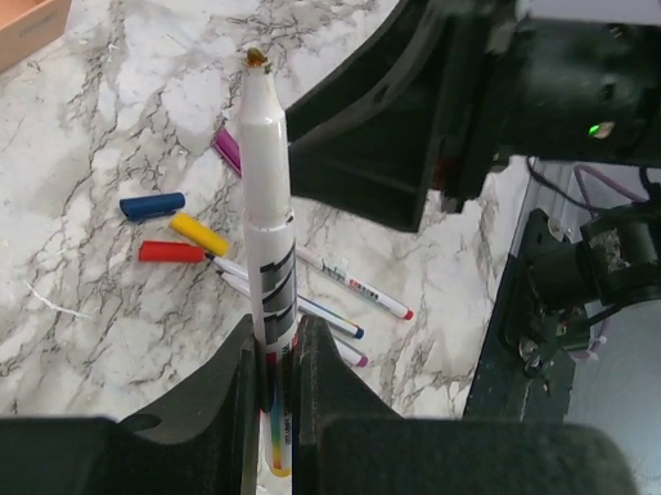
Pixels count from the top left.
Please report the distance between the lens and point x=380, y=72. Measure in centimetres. Roughly 24.5 centimetres.
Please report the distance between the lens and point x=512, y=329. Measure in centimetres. Roughly 50.0 centimetres.
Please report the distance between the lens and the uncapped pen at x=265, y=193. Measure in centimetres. Roughly 9.3 centimetres.
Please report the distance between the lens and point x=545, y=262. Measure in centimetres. Roughly 53.2 centimetres.
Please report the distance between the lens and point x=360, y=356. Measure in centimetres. Roughly 37.7 centimetres.
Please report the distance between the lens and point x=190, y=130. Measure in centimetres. Roughly 36.6 centimetres.
